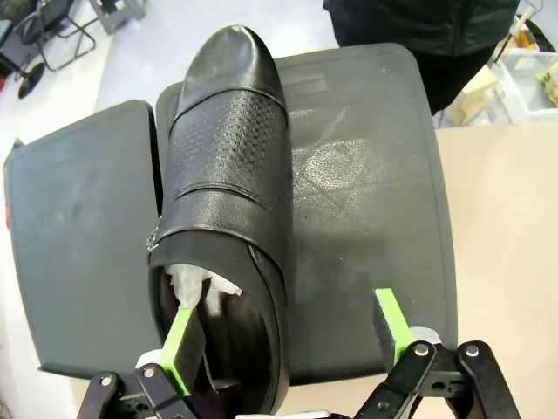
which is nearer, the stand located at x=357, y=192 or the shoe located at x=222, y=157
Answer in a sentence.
Of the stand located at x=357, y=192 and the shoe located at x=222, y=157, nearest the camera position is the shoe.
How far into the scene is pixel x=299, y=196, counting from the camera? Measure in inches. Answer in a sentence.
The range from the camera to pixel x=299, y=196 is 9.0 in.
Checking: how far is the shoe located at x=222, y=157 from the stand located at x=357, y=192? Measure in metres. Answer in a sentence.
In the real scene, the shoe located at x=222, y=157 and the stand located at x=357, y=192 are separated by 0.106 m, point to point.
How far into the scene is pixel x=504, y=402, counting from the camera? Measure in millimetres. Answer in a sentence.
Measured from the camera, pixel x=504, y=402 is 60 mm away.
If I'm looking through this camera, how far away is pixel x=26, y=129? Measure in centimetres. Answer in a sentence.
From where the picture was taken, pixel x=26, y=129 is about 174.8 cm away.
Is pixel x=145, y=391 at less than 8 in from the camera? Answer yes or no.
yes
